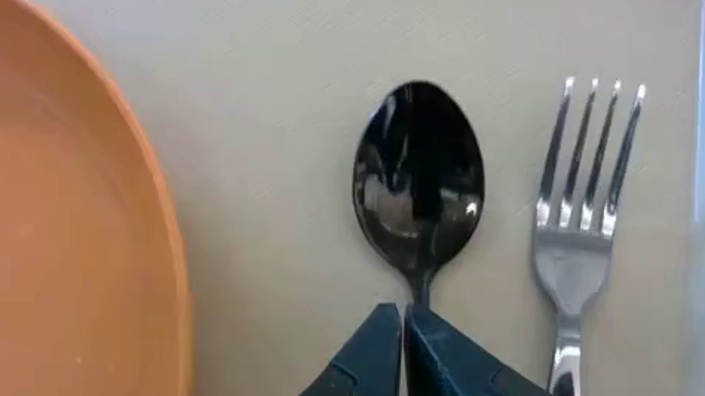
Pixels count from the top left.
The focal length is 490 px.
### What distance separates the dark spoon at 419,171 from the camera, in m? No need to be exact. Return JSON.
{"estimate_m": 0.15}

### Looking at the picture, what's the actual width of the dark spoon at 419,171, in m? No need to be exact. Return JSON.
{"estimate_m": 0.04}

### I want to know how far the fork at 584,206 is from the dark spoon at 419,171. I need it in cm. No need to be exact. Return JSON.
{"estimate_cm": 5}

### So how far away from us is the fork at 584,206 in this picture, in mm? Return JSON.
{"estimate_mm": 154}

